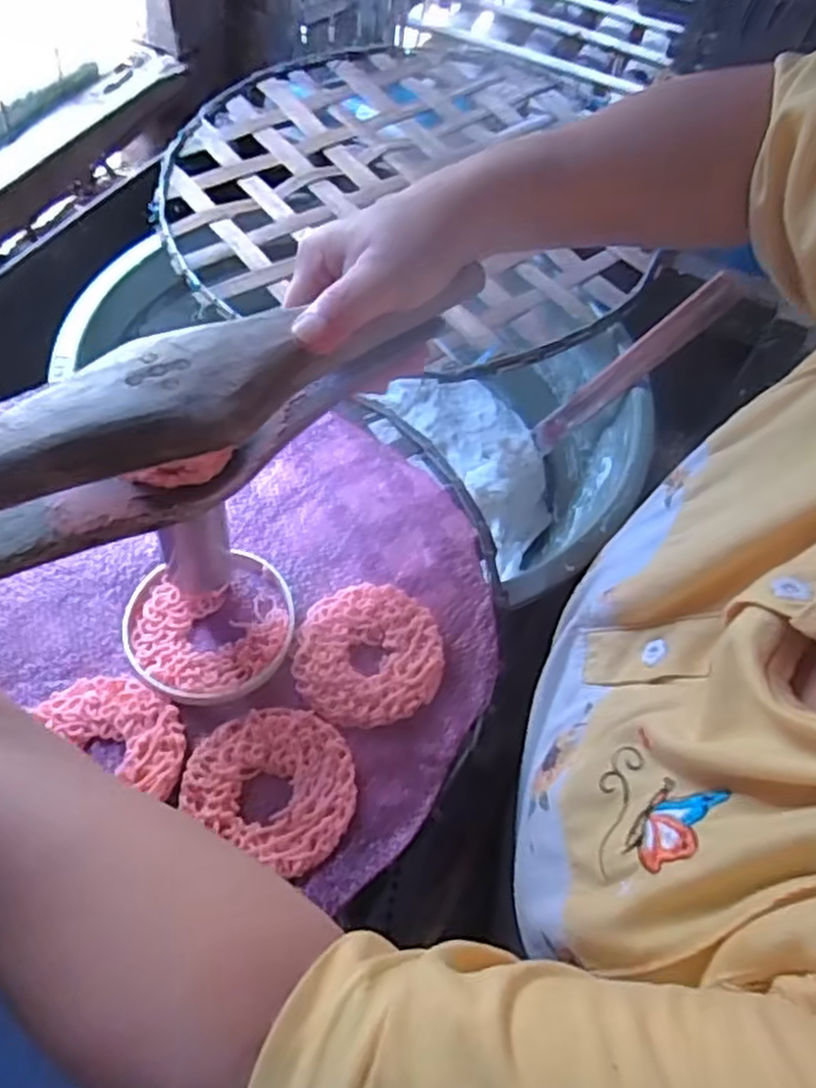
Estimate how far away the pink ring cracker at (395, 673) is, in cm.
38.6
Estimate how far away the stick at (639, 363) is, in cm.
53.7
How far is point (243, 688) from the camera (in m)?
0.385
